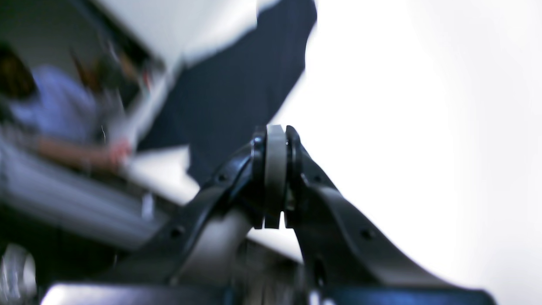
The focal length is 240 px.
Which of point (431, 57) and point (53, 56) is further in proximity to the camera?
point (53, 56)

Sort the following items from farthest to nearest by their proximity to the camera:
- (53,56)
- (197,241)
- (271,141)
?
1. (53,56)
2. (271,141)
3. (197,241)

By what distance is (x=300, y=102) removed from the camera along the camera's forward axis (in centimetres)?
41.4

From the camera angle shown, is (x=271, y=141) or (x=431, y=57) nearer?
(x=271, y=141)

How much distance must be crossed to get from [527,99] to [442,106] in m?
0.07

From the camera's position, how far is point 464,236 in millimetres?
200

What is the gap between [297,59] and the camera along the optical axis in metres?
0.45

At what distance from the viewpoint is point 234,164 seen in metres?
0.10

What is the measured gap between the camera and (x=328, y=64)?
0.41 metres

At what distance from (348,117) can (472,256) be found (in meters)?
0.21

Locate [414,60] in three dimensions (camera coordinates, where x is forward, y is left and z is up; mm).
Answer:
(307, -189, 121)

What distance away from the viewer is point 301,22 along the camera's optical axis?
46.6cm

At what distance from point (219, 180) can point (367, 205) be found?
0.22 metres

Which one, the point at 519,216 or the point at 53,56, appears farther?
the point at 53,56

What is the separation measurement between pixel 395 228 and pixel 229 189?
0.22 metres

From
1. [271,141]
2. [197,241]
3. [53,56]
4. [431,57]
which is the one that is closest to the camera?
[197,241]

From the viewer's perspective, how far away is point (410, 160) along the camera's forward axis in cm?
25.7

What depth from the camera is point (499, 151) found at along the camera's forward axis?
0.689 feet

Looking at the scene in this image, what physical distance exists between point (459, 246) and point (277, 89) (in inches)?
13.76

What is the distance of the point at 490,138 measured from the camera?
21.8 cm

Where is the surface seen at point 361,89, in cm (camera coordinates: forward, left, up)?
(34.2, -13.2, 9.2)

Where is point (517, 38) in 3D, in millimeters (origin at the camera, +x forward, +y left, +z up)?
(238, -259, 120)

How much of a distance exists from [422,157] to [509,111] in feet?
0.28
